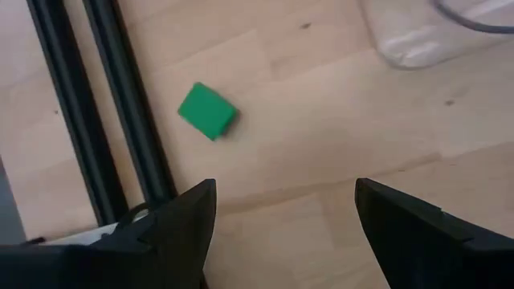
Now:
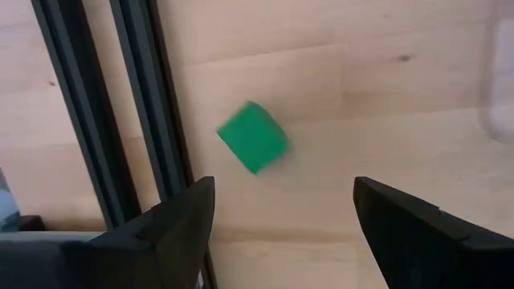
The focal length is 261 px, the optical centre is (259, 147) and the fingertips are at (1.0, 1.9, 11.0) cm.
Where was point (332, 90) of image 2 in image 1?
[259, 63]
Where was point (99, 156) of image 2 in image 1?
[92, 161]
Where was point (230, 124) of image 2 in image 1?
[185, 102]
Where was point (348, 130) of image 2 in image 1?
[280, 91]
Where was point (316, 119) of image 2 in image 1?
[254, 88]
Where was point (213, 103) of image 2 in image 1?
[174, 96]
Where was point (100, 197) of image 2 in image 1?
[93, 202]
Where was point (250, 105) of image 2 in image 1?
[198, 85]
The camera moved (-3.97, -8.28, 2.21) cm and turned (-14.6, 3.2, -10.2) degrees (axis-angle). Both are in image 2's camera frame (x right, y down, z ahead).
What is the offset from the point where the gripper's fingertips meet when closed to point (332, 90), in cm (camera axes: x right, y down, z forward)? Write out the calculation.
Match in image 1: (259, 63)
Lens distortion: small
Corrected for the turn = (259, 63) rotated by (14.6, -3.2, 10.2) degrees = (267, -18)
Disparity in y = -18 - 90 = -108 px
Pixels from centre = -18 - 147 = -165 px
Depth = (focal length * move down - pixels from centre * move ahead) / disparity = (261 * (-8.28) - (-165) * 2.21) / (-108) = (-2161.08 - (-364.65)) / (-108) = -1796.43 / (-108) = 16.6 cm
Right of the camera = (x - centre x) * depth / focal length = (332 - 259) * 16.6 / 261 = 4.6 cm
Down from the camera = (y - centre y) * depth / focal length = (90 - 147) * 16.6 / 261 = -3.6 cm
From the fingertips = (right, down, depth) - fingertips = (4.6, -3.6, 16.6) - (1.0, 1.9, 11.0) = (3.6, -5.5, 5.6) cm
Is that point where the fingertips would close? no
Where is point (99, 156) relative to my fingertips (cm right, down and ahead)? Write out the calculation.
Match in image 1: (92, 161)
Lens distortion: small
Corrected for the turn = (92, 161) rotated by (14.6, -3.2, 10.2) degrees = (71, 59)
Disparity in y = 59 - 156 = -97 px
Pixels from centre = 59 - 147 = -88 px
Depth = (focal length * move down - pixels from centre * move ahead) / disparity = (261 * (-8.28) - (-88) * 2.21) / (-97) = (-2161.08 - (-194.48)) / (-97) = -1966.6 / (-97) = 20.3 cm
Right of the camera = (x - centre x) * depth / focal length = (99 - 259) * 20.3 / 261 = -12.4 cm
Down from the camera = (y - centre y) * depth / focal length = (156 - 147) * 20.3 / 261 = 0.7 cm
From the fingertips = (right, down, depth) - fingertips = (-12.4, 0.7, 20.3) - (1.0, 1.9, 11.0) = (-13.4, -1.2, 9.3) cm
Is that point where the fingertips would close? no
